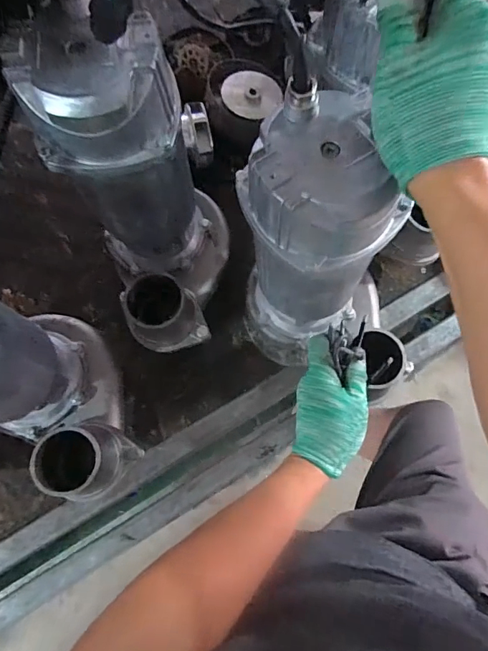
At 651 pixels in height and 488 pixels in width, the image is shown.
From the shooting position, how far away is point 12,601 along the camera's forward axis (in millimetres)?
589

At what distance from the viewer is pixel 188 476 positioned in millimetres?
621

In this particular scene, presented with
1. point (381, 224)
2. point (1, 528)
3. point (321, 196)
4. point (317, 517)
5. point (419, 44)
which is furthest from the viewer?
point (317, 517)

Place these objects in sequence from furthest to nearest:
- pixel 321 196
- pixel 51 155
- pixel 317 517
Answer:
pixel 317 517
pixel 51 155
pixel 321 196

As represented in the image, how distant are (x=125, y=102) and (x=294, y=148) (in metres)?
0.142

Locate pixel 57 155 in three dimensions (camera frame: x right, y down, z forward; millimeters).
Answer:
(-159, -147, 399)

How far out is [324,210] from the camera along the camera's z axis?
1.039 feet

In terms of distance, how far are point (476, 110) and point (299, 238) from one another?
0.473 feet

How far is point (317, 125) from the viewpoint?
0.332 metres

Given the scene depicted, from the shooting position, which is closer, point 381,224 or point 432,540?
point 381,224

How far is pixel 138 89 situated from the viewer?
360 millimetres

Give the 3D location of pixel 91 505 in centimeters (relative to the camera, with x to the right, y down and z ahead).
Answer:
(-21.0, 25.1, 62.6)

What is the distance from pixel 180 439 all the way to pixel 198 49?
0.622 metres

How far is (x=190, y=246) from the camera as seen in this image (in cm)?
62.0

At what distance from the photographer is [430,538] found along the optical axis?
1.787 feet

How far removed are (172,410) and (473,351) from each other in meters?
0.461

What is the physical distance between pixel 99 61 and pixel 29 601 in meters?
0.629

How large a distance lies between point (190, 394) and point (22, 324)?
271 millimetres

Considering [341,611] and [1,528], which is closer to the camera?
[341,611]

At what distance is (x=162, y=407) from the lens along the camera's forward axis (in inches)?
25.52

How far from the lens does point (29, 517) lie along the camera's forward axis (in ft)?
2.036

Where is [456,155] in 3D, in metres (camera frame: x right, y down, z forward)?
(0.124, -0.098, 0.252)

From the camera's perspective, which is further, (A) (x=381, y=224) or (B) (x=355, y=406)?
(B) (x=355, y=406)
